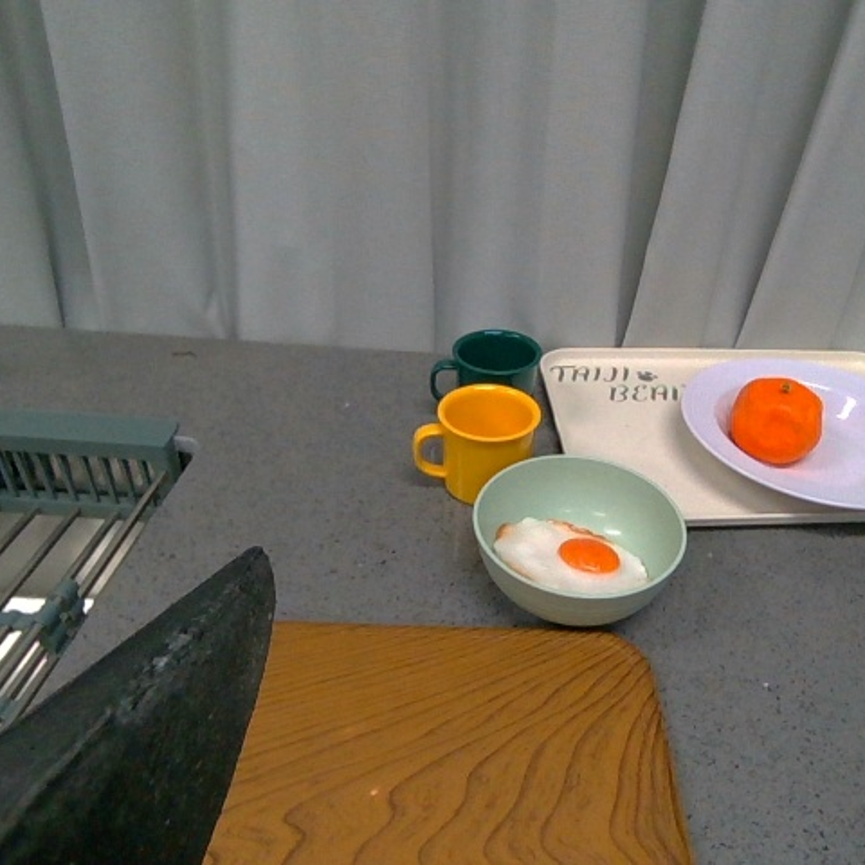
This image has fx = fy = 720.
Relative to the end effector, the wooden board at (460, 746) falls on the left.
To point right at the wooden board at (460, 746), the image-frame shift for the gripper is down.
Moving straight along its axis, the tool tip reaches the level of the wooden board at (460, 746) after 6.4 inches.
